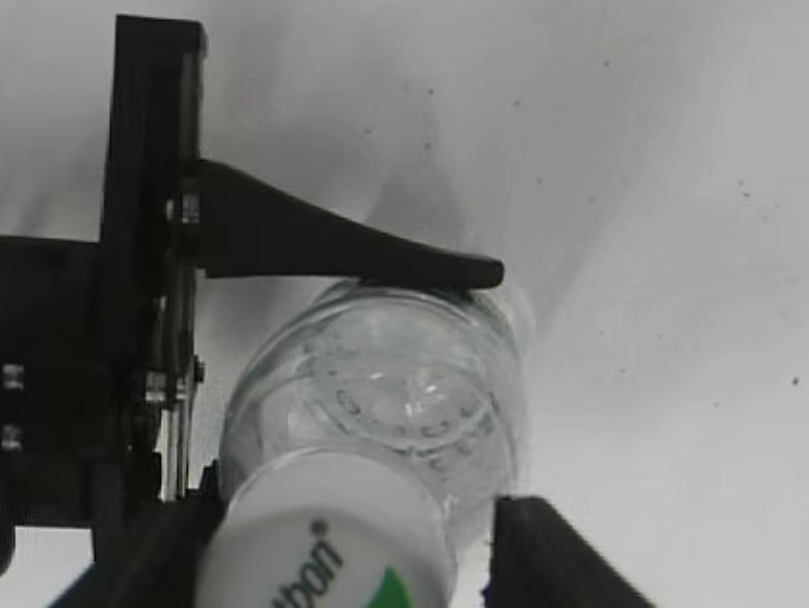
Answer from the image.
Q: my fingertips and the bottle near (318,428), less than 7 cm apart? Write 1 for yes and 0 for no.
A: 1
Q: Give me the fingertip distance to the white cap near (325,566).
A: My estimate: 0.9 cm.
